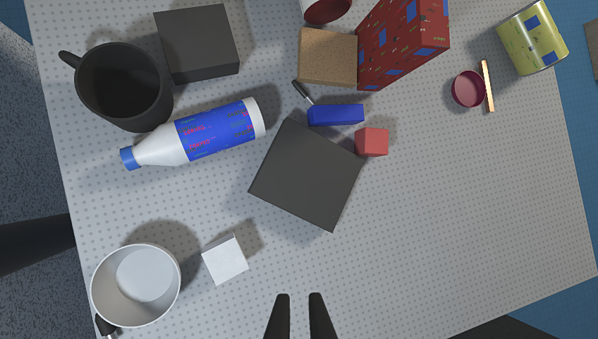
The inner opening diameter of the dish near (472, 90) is 2.5 in.
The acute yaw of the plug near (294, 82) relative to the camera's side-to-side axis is 46°.
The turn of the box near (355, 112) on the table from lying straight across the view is 5°.
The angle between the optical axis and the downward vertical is 15°.
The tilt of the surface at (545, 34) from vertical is 67°.
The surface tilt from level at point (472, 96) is 0°.
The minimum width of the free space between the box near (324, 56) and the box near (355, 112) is 1.3 in.
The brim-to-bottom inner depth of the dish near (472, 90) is 0.4 in.
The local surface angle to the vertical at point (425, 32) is 90°.
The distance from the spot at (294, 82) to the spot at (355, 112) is 4.1 in.
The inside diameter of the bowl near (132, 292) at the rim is 3.7 in.
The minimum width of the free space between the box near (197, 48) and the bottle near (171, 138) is 1.8 in.
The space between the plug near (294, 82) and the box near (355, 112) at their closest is 0.2 in.
